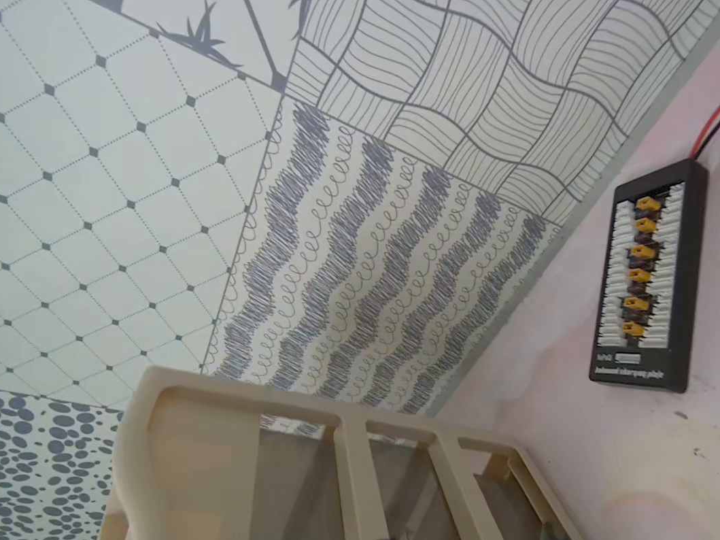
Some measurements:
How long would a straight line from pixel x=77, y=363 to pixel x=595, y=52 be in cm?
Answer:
57.3 centimetres
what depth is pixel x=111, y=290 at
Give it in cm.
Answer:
49.0 centimetres
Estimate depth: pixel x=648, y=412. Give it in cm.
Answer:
25.9 centimetres
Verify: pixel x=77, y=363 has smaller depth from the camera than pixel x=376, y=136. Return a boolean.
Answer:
false
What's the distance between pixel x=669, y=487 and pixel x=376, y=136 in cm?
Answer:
31.8 centimetres
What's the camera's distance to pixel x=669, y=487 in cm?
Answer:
23.1 centimetres
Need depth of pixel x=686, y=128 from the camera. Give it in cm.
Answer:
29.4 centimetres
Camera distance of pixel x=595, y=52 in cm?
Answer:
33.7 centimetres
